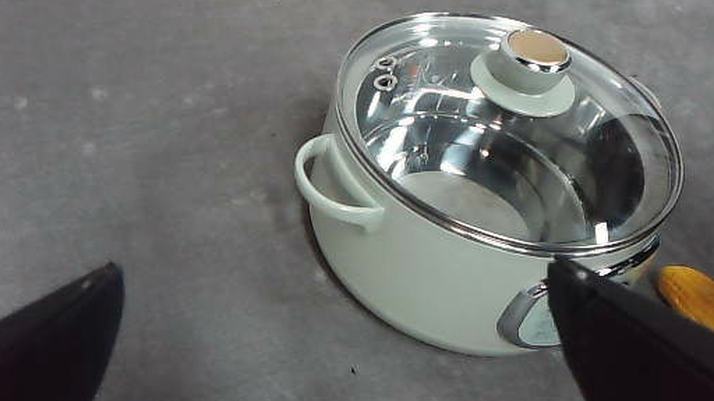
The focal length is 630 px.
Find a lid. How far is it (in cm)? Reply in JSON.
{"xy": [513, 138], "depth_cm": 52.1}
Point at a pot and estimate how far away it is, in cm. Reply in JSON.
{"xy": [483, 152], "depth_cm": 53.6}
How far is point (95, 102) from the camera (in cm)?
58.8
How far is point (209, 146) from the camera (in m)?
0.57
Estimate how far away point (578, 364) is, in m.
0.10
